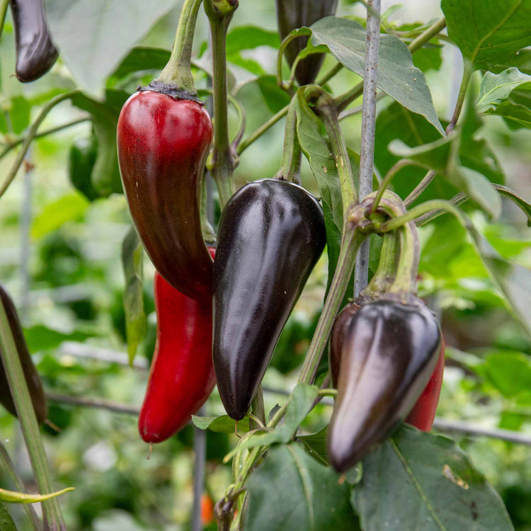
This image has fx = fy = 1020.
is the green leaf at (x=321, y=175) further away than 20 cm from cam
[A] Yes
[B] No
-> [A] Yes
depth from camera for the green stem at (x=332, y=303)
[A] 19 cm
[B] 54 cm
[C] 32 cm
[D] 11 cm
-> [C] 32 cm
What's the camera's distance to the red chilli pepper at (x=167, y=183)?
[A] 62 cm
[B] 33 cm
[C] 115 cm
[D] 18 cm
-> [B] 33 cm
